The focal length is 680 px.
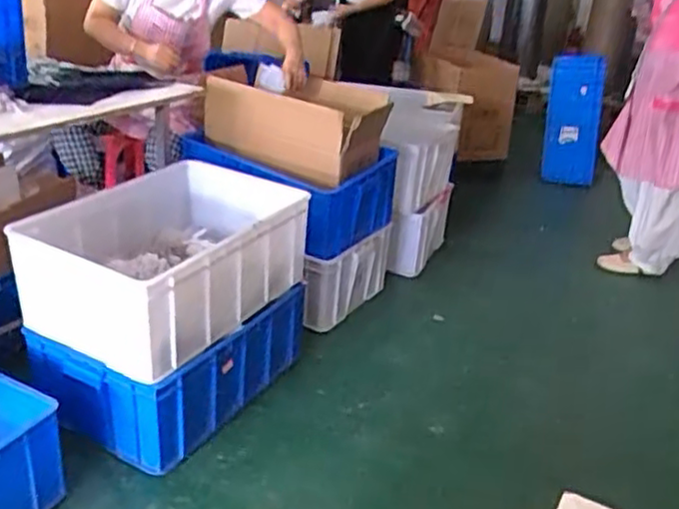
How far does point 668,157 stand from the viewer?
2.158m

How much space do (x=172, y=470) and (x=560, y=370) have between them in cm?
96.0

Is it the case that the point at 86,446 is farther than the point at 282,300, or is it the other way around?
the point at 282,300

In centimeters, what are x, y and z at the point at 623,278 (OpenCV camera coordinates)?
(100.2, 8.6, 242.3)

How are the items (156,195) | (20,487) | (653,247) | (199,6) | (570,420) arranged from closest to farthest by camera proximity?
(20,487) < (570,420) < (156,195) < (199,6) < (653,247)

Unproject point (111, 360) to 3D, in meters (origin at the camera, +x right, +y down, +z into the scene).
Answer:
(-0.474, 0.221, 1.412)

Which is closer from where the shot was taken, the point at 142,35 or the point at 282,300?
the point at 282,300

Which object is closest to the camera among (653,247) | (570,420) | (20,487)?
(20,487)

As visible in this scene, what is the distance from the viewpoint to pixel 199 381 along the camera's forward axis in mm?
1509

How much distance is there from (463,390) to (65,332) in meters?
0.973

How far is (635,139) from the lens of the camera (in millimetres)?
2263

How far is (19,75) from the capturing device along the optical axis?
1.752 meters

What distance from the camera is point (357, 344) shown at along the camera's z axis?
201.8 centimetres

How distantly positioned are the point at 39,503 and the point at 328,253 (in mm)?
1201

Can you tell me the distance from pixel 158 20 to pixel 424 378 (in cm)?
131.1

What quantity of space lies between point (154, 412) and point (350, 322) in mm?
856

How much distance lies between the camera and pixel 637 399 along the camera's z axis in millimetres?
1628

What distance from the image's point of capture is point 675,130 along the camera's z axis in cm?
208.3

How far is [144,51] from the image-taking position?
6.713ft

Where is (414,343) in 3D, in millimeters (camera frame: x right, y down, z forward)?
(215, 255, 1949)

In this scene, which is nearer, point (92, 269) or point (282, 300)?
point (92, 269)

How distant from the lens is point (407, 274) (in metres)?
2.329

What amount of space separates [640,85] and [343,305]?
1.151 meters
